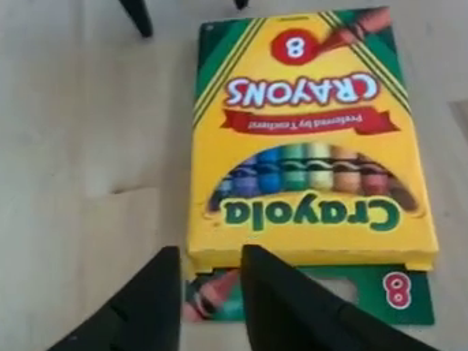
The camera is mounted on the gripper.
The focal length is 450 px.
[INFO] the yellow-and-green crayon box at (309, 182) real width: 6.8 cm
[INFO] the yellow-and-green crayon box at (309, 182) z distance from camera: 13.3 cm
